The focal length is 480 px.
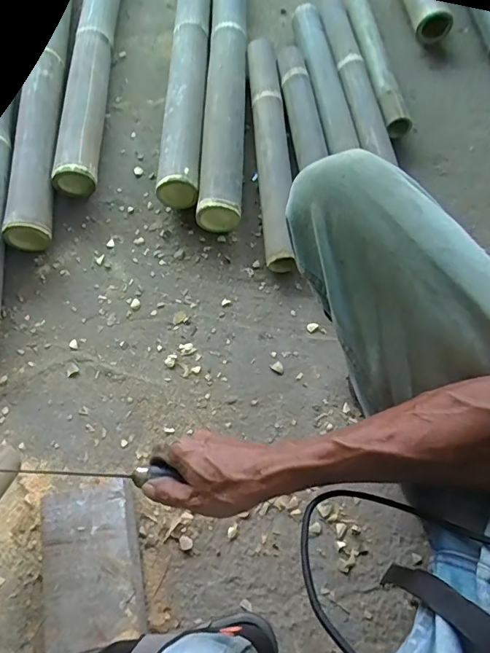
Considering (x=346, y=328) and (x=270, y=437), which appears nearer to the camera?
(x=346, y=328)

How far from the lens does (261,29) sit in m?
1.104

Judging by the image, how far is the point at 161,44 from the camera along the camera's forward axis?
1.138 m

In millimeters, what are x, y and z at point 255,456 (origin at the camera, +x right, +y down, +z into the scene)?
(10, 119, 438)

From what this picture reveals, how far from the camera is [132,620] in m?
0.604

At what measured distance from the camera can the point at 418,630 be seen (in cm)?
34.6

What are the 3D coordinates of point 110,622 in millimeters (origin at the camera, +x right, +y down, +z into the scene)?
(-169, 373, 604)

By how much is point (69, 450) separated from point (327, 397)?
1.370 feet

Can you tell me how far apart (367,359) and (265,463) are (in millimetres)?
137

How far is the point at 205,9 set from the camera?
3.547ft

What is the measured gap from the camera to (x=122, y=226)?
93.6cm

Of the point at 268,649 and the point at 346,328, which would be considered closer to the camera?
the point at 346,328

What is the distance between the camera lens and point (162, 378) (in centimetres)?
80.4

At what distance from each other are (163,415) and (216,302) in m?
0.222

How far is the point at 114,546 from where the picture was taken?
2.104 feet

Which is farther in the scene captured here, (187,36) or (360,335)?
(187,36)

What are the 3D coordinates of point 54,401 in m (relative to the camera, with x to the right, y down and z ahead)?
(-0.316, 0.125, 0.794)

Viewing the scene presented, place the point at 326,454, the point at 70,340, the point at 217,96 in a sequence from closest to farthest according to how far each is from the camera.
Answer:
the point at 326,454 → the point at 70,340 → the point at 217,96

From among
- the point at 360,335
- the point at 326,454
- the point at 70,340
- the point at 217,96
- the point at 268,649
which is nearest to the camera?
the point at 326,454

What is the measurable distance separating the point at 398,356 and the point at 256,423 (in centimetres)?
37.1

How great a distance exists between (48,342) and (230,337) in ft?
1.049

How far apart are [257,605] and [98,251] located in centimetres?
65.8

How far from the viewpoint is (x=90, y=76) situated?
3.346 ft
